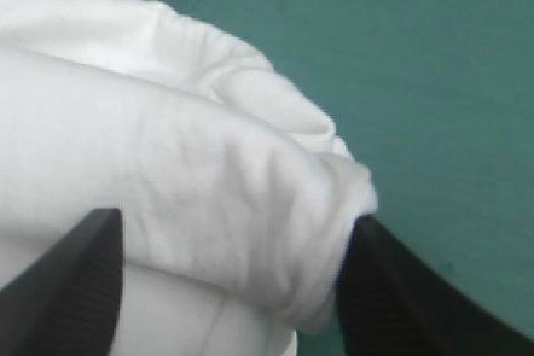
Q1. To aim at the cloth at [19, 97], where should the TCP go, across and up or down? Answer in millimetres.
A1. left: 43 / up: 30

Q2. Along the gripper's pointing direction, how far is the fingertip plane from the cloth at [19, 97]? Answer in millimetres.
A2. 10

